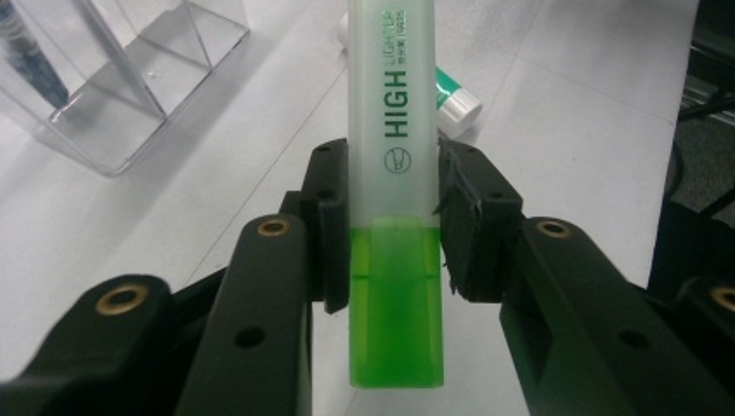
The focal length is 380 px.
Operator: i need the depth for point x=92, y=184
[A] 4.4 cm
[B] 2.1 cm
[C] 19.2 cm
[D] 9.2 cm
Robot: C
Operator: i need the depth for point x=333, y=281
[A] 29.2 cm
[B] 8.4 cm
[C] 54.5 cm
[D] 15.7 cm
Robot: B
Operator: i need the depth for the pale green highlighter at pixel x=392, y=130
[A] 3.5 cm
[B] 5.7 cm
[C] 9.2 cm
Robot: C
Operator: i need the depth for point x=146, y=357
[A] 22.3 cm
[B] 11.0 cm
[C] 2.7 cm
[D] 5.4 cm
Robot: D
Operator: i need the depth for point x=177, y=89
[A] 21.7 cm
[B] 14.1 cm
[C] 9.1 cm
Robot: A
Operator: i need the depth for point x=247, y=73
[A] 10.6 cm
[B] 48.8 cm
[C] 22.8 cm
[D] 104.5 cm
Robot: C
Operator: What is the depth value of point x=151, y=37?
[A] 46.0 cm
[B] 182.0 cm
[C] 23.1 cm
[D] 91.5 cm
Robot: C
